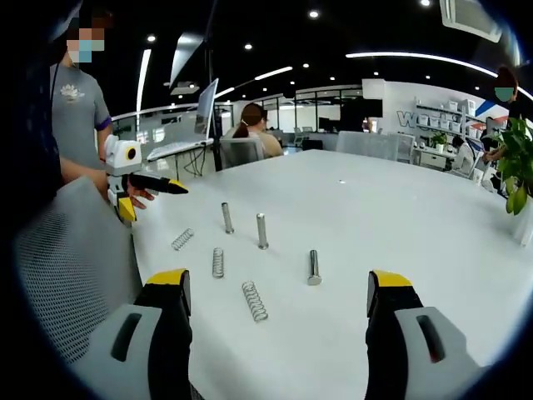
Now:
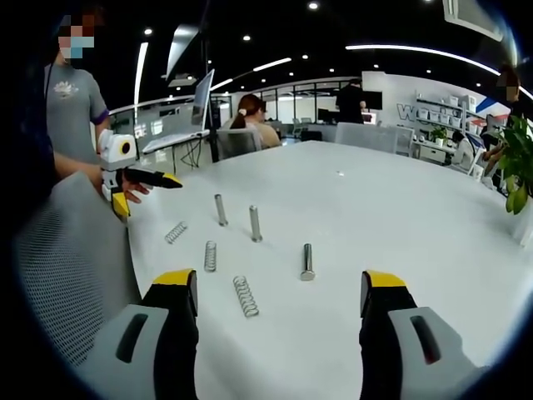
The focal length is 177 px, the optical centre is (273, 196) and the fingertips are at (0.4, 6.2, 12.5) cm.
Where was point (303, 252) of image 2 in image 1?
[309, 258]
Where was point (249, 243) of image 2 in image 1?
[256, 250]
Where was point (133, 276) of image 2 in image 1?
[139, 282]
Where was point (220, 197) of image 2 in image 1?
[226, 205]
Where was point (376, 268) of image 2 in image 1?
[383, 269]
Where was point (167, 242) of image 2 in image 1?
[174, 249]
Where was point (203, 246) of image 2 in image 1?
[211, 253]
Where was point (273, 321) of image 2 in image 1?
[281, 325]
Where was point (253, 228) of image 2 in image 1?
[260, 236]
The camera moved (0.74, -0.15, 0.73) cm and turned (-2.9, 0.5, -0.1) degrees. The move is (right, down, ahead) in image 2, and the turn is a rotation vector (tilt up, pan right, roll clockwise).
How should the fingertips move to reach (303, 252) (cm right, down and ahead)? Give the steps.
Same point in image 1: (309, 258)
Lens distortion: small
Corrected for the turn = (309, 258) rotated by (2.9, -0.5, 0.1) degrees = (307, 248)
Shift in x = 307 - 303 = 4 px, too small to triangulate
Depth ≈ 23.7 cm
Right of the camera ≈ 4.3 cm
Down from the camera ≈ 7.8 cm
Offset = (right, down, depth) - fingertips = (4.3, 7.8, 23.7) - (0.4, 6.2, 12.5) = (3.9, 1.6, 11.2) cm
Is that point where the fingertips would close? no
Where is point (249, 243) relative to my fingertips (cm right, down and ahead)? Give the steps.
Same point in image 1: (256, 250)
Lens distortion: small
Corrected for the turn = (256, 250) rotated by (2.9, -0.5, 0.1) degrees = (255, 240)
Shift in x = 255 - 249 = 6 px, too small to triangulate
Depth ≈ 26.2 cm
Right of the camera ≈ -3.6 cm
Down from the camera ≈ 7.2 cm
Offset = (right, down, depth) - fingertips = (-3.6, 7.2, 26.2) - (0.4, 6.2, 12.5) = (-4.0, 1.0, 13.7) cm
Is that point where the fingertips would close? no
